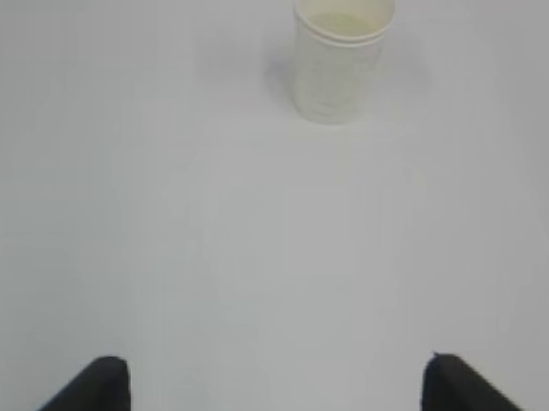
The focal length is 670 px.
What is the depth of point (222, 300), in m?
0.406
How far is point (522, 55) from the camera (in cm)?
57.1
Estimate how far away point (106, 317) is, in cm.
39.4
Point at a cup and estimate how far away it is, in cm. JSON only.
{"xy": [343, 12], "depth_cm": 48.3}
